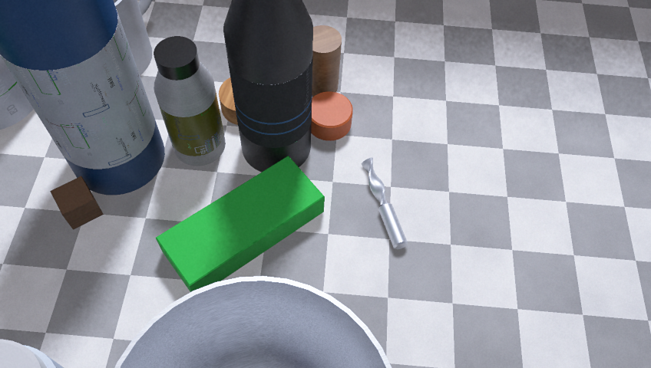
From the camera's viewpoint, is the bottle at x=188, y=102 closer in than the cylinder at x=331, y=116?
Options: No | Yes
Yes
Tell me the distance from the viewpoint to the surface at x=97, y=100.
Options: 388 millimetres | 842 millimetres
388 millimetres
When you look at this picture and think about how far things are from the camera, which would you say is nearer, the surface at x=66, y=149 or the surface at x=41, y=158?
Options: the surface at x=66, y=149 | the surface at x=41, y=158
the surface at x=66, y=149
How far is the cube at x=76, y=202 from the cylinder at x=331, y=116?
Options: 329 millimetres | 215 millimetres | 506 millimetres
215 millimetres
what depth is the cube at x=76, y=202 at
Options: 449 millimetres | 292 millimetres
449 millimetres
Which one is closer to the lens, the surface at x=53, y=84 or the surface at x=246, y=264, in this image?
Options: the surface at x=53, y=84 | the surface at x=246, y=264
the surface at x=53, y=84
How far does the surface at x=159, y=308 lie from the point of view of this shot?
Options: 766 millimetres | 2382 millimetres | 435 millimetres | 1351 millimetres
435 millimetres
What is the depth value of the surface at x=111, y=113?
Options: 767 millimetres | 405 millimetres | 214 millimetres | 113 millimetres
405 millimetres
